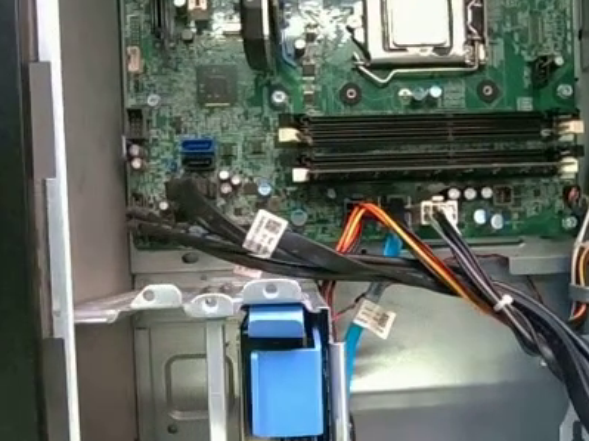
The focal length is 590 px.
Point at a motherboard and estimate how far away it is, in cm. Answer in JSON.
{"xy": [329, 56], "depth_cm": 31.5}
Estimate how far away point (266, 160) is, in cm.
31.3
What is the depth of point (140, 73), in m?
0.308
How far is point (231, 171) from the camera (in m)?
0.311
